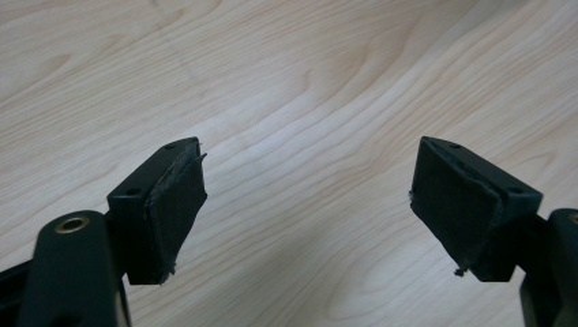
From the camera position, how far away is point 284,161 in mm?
176

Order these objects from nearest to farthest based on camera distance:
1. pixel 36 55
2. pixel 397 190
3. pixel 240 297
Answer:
pixel 240 297, pixel 397 190, pixel 36 55

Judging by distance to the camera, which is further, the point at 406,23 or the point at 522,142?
the point at 406,23

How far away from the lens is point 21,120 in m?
0.178

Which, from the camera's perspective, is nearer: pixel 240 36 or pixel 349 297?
pixel 349 297

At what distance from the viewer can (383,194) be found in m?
0.171

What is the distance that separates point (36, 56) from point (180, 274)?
17.8 centimetres

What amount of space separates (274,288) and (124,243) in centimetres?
9.3

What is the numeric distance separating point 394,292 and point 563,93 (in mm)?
190

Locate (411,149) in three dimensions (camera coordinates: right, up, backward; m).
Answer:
(0.076, 0.009, -0.184)

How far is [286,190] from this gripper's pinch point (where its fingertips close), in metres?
0.065

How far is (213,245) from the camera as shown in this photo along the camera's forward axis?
0.509 ft

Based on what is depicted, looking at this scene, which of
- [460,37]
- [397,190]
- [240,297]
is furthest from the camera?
[460,37]

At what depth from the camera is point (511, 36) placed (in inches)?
8.93

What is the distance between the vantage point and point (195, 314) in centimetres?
14.2

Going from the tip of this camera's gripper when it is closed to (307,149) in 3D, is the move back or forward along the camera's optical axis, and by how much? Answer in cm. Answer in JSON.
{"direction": "forward", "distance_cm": 7.2}

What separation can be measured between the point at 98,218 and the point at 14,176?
143 mm

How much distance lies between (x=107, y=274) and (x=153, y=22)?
0.211m

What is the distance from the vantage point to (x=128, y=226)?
7.1 centimetres

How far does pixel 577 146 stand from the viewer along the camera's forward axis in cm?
19.0

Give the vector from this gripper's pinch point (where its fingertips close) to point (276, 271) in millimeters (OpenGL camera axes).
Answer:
(-11, -60, -44)

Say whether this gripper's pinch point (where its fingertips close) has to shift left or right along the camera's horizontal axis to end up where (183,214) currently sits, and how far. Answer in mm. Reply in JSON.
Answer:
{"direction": "left", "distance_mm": 37}

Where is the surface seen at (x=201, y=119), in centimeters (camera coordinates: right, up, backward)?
(-5.5, 2.8, -18.4)

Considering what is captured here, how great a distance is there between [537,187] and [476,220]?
0.143 meters

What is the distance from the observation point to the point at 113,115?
182 millimetres

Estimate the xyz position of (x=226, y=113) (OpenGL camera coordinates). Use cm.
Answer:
(-3.9, 3.2, -18.7)

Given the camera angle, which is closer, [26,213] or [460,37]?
[26,213]
